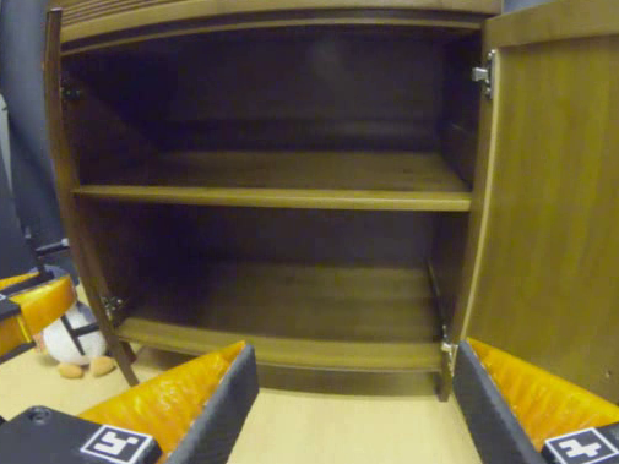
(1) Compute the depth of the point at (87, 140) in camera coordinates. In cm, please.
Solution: 50.4cm.
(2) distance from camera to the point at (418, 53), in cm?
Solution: 63.5cm.
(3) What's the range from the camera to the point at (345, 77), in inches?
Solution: 26.6in.
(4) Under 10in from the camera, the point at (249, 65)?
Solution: Nope.
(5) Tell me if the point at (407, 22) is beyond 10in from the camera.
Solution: Yep.
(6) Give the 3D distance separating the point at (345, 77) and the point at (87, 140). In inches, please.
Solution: 18.5in.
